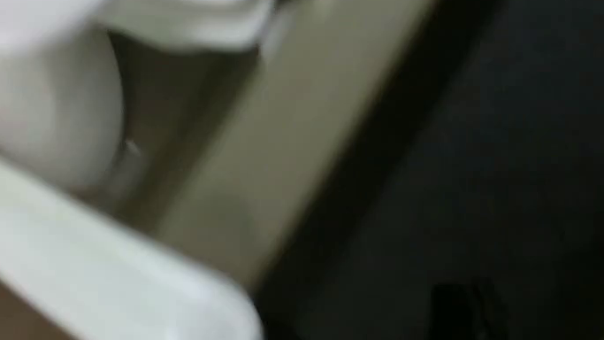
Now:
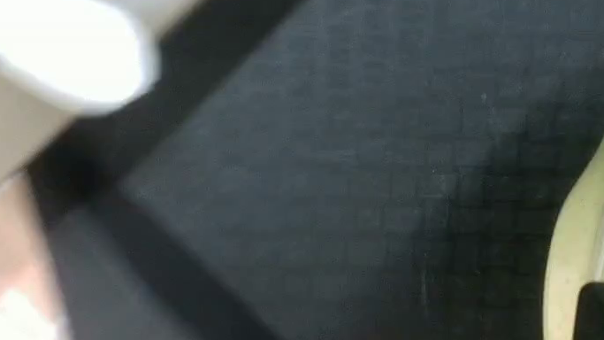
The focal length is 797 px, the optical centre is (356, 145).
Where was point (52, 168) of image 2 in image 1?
hidden
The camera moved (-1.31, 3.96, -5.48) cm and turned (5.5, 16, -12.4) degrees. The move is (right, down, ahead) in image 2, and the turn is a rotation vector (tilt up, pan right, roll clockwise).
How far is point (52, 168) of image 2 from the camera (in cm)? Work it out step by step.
In image 1: hidden, so can't triangulate
Depth by eye ≈ 22.7 cm
